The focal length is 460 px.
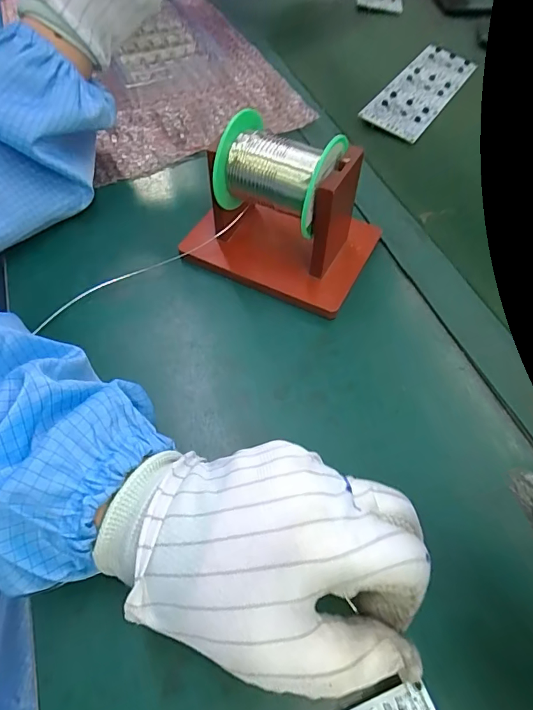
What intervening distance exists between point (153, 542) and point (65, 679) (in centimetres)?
10.4

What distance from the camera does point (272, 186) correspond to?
0.308 meters

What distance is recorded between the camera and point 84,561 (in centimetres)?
21.4

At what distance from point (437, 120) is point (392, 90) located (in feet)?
0.202

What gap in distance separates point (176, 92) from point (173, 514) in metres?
0.477

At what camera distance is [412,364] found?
12.46 inches

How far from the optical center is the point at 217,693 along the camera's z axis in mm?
215

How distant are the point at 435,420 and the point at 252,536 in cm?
17.0

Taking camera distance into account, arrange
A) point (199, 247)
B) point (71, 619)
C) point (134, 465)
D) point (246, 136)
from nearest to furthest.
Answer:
point (134, 465) < point (71, 619) < point (246, 136) < point (199, 247)

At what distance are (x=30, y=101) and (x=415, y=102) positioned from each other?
0.398m

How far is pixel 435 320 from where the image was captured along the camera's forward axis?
33.9 centimetres

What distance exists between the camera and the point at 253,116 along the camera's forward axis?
1.006 feet

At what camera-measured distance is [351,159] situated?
0.975 ft

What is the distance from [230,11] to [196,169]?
43.0 centimetres

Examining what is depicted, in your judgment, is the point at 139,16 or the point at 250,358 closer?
the point at 250,358

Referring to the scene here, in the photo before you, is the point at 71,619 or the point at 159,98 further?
the point at 159,98

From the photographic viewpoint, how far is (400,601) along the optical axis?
17.6 centimetres

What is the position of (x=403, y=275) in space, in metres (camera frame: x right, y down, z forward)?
(0.109, -0.063, 0.362)

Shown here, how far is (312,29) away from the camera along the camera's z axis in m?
0.664

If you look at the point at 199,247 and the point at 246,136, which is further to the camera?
the point at 199,247

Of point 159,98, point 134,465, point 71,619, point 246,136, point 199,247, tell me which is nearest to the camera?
point 134,465

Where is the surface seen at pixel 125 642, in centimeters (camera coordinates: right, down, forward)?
(-7.1, 14.5, 23.0)

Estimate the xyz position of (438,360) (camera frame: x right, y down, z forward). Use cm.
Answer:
(11.9, 0.4, 32.0)
